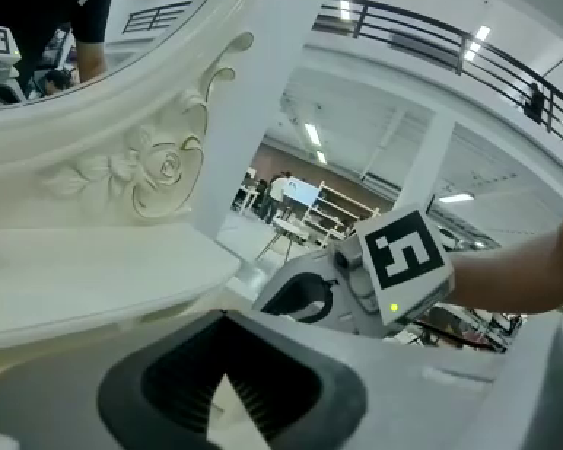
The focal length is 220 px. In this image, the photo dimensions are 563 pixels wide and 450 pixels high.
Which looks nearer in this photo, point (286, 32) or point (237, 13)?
point (237, 13)

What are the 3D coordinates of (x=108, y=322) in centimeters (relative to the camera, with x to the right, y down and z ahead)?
(-12.6, 8.1, 13.0)

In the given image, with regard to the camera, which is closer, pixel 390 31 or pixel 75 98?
pixel 75 98

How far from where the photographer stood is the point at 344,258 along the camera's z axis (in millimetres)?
206

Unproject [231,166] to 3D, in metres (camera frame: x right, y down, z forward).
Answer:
(-0.115, -0.137, 0.496)

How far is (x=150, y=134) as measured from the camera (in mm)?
206

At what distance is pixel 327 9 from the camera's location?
2.18m

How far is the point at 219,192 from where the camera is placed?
1.654 ft

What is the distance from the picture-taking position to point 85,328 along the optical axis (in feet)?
0.37

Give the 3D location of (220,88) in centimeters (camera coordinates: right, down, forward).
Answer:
(-7.9, -19.8, 27.2)

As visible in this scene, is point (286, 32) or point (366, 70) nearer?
point (286, 32)

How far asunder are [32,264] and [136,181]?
0.478 ft

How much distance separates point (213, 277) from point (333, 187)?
4.45 metres

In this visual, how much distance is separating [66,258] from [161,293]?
0.317 ft

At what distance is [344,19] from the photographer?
215.1cm

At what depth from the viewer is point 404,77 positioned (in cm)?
194.7

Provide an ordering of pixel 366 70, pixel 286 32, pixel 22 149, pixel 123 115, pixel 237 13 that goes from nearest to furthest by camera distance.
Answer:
pixel 22 149, pixel 123 115, pixel 237 13, pixel 286 32, pixel 366 70

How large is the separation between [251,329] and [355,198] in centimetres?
463.7

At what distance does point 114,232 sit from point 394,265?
0.970 ft

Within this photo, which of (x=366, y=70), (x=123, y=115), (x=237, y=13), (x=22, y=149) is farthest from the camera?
(x=366, y=70)

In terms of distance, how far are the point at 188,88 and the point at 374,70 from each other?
2.55 m

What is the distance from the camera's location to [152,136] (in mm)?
209

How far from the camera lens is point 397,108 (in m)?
2.34
